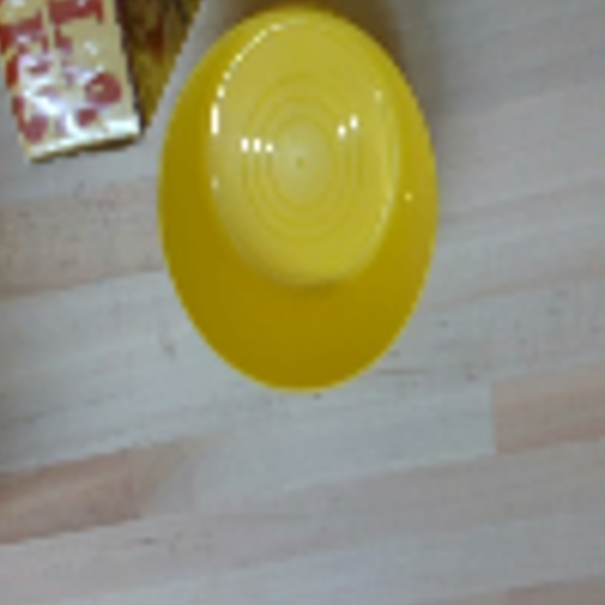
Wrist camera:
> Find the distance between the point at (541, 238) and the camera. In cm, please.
about 34.3 cm
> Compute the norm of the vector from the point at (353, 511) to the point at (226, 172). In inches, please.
about 6.2 in
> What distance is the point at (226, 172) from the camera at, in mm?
about 333 mm
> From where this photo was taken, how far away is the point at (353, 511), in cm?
about 40.1 cm
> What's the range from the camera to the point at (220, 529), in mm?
about 408 mm
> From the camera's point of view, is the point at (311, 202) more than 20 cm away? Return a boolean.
true
